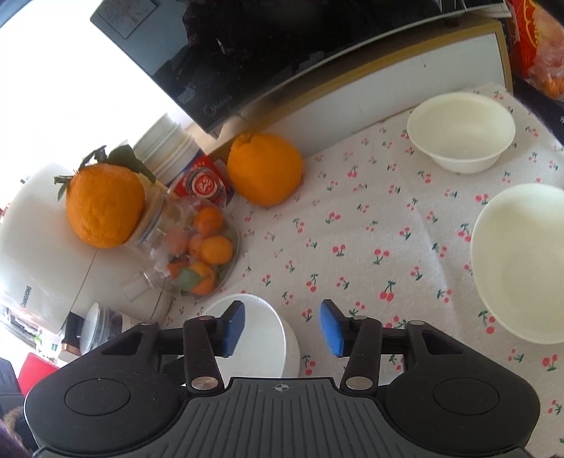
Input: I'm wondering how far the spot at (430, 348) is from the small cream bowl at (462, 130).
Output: 27.2cm
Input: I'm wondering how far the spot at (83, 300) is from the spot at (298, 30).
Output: 41.5cm
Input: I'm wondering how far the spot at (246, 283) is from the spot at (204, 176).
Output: 16.6cm
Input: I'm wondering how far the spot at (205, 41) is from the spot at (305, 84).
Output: 15.9cm
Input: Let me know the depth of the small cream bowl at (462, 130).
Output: 22.8cm
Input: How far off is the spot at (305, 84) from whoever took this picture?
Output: 32.4cm
